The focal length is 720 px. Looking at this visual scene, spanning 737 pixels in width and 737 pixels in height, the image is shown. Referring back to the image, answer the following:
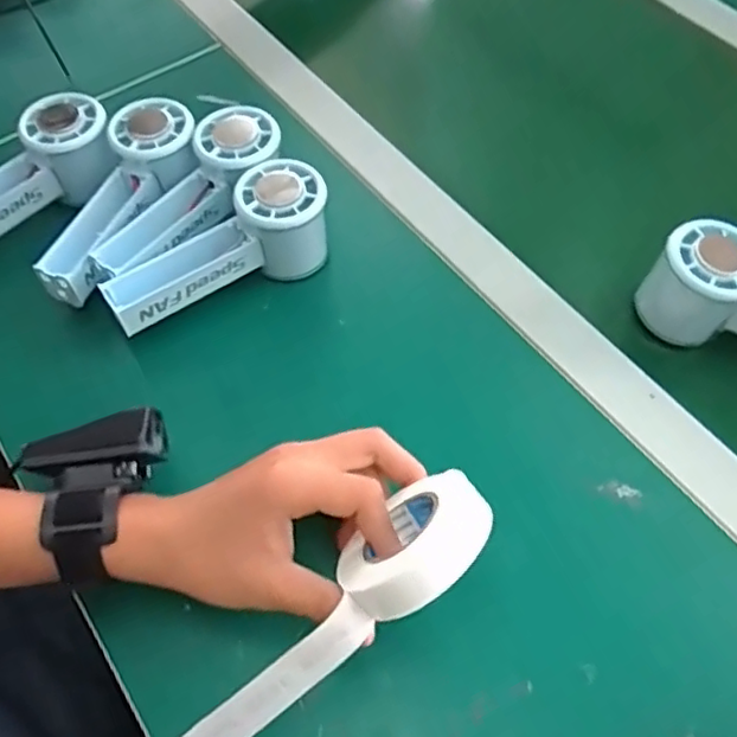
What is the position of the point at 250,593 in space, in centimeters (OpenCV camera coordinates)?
(-5.5, 10.4, 33.4)

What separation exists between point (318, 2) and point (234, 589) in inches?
29.80

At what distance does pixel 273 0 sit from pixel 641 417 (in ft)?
2.197

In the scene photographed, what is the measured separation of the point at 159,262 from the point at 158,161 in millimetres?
76

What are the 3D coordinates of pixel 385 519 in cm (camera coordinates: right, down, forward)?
(0.8, 7.0, 33.2)

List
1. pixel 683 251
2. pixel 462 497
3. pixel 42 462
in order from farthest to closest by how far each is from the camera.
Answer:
pixel 683 251, pixel 42 462, pixel 462 497

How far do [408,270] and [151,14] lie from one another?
391mm

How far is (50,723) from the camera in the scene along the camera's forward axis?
43.2cm

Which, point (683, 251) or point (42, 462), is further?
point (683, 251)

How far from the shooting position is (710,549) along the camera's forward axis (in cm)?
38.9

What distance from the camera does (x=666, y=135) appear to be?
0.926 metres

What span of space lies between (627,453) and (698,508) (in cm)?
4.7

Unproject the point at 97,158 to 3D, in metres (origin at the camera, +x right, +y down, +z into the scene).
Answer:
(-0.183, -0.142, 0.488)

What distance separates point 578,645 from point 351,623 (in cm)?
13.0

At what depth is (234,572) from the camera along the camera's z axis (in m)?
0.329

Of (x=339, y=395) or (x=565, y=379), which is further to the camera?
(x=339, y=395)

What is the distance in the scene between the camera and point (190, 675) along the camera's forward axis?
0.350m

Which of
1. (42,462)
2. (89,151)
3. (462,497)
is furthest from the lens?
(89,151)

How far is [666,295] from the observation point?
44.6 centimetres

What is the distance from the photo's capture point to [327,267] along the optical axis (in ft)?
1.616

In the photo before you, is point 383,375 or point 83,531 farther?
point 383,375

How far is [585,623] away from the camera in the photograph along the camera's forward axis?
1.215 ft

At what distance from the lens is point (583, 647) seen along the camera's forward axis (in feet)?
1.192
